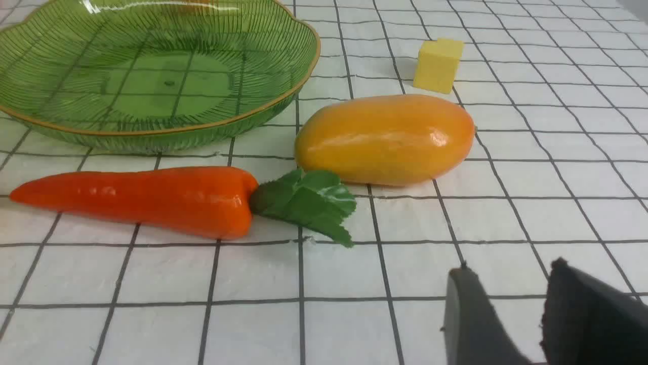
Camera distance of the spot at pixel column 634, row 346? 7.9 cm or so.
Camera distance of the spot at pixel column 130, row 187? 25.5 cm or so.
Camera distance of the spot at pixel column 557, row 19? 54.4 cm or so.
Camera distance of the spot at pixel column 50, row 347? 21.8 cm or so.
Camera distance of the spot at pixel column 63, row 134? 28.7 cm or so.
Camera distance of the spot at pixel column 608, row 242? 29.1 cm or so.
